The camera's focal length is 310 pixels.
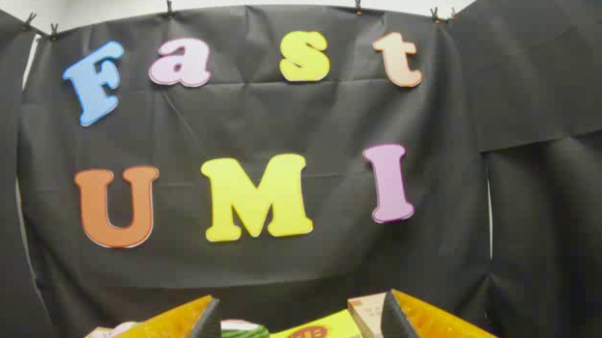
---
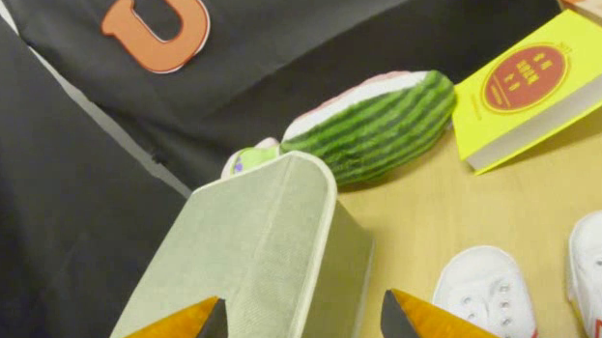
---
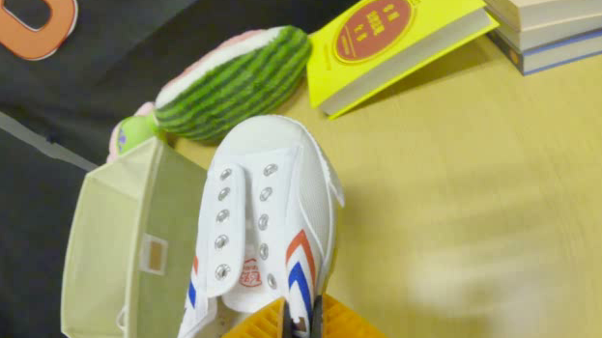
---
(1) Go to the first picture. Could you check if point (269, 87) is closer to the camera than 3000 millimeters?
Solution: yes
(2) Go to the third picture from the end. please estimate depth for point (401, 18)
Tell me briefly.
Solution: Point (401, 18) appears at a camera distance of 1188 millimeters.
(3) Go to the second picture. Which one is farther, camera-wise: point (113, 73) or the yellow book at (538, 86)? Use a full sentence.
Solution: Measured from the camera, the farther of point (113, 73) and the yellow book at (538, 86) is point (113, 73).
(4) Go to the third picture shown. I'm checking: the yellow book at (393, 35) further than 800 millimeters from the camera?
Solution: no
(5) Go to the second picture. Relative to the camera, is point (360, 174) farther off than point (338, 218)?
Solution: yes
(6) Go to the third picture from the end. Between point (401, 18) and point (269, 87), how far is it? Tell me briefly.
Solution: The distance separating point (269, 87) and point (401, 18) is roughly 717 millimeters.
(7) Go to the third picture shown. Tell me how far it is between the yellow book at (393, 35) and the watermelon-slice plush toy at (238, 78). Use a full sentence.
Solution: The 3D distance between the yellow book at (393, 35) and the watermelon-slice plush toy at (238, 78) comes to 219 millimeters.
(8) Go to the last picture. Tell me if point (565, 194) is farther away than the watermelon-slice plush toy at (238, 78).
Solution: no
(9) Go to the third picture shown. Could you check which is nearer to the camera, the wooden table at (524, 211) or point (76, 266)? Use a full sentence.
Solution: Out of the wooden table at (524, 211) and point (76, 266), closest to the camera is the wooden table at (524, 211).
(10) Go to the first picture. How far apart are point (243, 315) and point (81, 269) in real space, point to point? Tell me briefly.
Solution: Point (243, 315) and point (81, 269) sit about 637 millimeters from each other.
